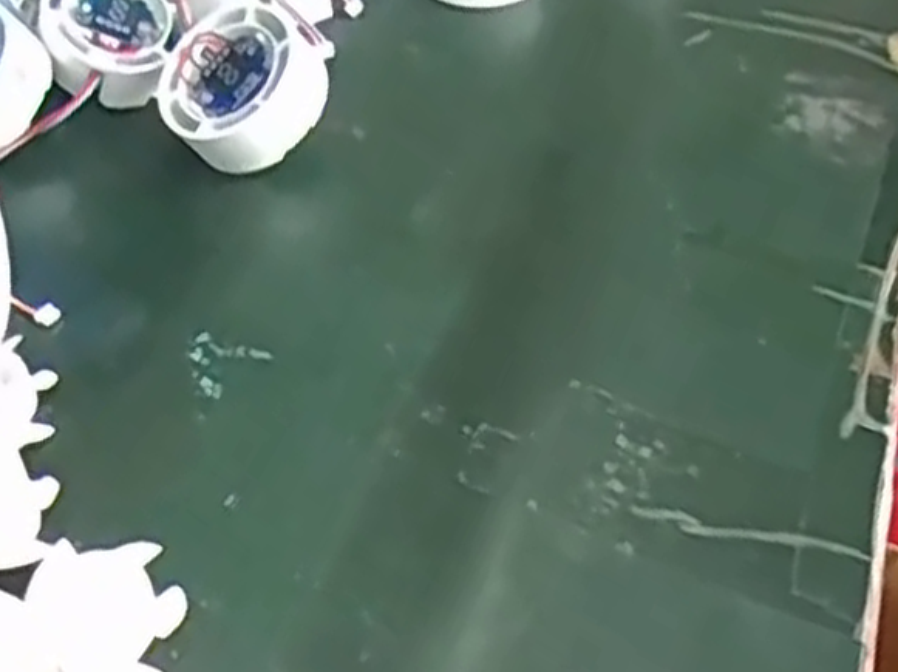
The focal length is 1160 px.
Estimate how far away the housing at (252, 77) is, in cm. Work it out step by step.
Opposite edges: (180, 139), (296, 23)
Actual span ≈ 5.8 cm
Span in the image = √((296 - 180)² + (139 - 23)²) = 164 px
Depth = focal length × actual span / span in the image = 1160 × 5.8 / 164 = 41.0 cm
